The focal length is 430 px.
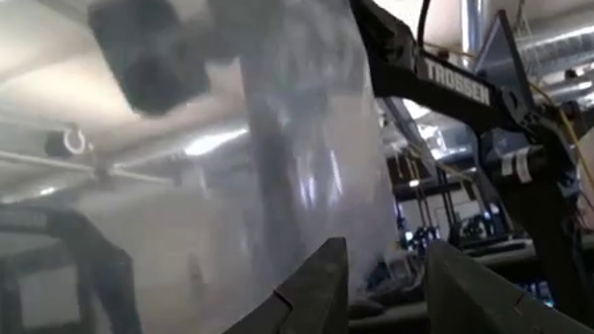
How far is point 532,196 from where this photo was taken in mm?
443

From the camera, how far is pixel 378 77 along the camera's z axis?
0.354m

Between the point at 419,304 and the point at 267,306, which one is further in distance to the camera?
the point at 419,304

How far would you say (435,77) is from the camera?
384 mm

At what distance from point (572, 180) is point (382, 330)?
57.5 centimetres

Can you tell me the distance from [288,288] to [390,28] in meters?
0.304

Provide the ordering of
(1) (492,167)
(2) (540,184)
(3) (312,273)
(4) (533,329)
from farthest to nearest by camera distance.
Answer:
(1) (492,167)
(2) (540,184)
(3) (312,273)
(4) (533,329)

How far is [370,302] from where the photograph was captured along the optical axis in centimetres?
96.0

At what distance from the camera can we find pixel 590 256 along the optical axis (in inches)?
31.44

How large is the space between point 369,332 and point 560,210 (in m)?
0.576

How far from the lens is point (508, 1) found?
365.3cm

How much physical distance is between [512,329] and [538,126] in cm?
45.0

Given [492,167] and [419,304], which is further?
[419,304]

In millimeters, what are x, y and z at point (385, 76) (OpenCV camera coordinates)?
(73, -75, 354)

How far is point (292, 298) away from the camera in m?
0.072

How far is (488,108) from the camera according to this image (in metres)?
0.422

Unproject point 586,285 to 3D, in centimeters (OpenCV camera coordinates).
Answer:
(30.9, 12.7, 42.5)

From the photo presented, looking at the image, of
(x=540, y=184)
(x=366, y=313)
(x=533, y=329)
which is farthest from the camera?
(x=366, y=313)

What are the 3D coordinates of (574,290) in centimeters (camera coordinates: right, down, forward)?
(29.6, 13.2, 42.5)

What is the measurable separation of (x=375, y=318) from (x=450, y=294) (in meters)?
0.898

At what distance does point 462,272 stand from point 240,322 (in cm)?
4.2

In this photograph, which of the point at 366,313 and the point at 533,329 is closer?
the point at 533,329

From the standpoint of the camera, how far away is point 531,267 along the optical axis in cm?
77.0
